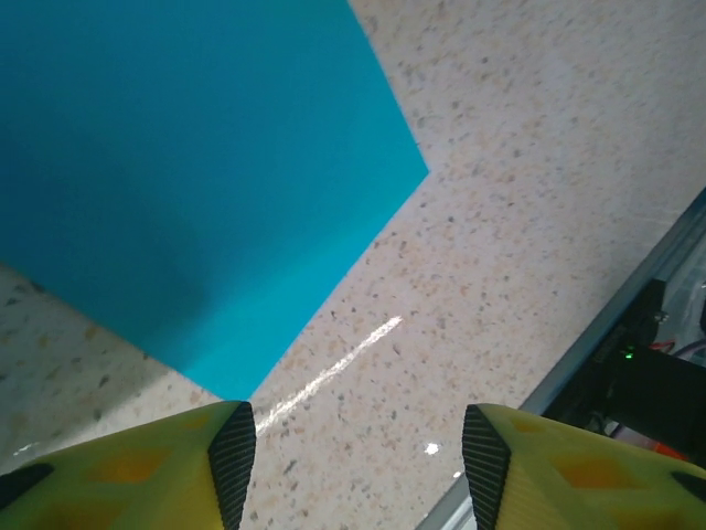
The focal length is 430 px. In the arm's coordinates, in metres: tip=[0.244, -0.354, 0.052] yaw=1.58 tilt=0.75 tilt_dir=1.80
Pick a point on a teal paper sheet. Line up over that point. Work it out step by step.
Teal paper sheet: at (206, 155)
Going straight down, the gripper lands at: (264, 353)
Error right in the image ~ -0.010 m
Error up in the image ~ 0.055 m
Image right, in the arm's axes = (cos(yaw), sin(yaw)) = (cos(1.58), sin(1.58)) = (-0.009, 1.000)
Image up, in the arm's axes = (-sin(yaw), cos(yaw)) = (-1.000, -0.009)
Move = error right * image right + error up * image up = -0.010 * (-0.009, 1.000) + 0.055 * (-1.000, -0.009) = (-0.055, -0.010) m
New position = tip + move = (0.244, -0.354) + (-0.055, -0.010) = (0.189, -0.364) m
Length of the move = sqrt((-0.055)**2 + (-0.010)**2) = 0.056 m
Lined up already (within 0.02 m)? 0.056 >= 0.02, so no
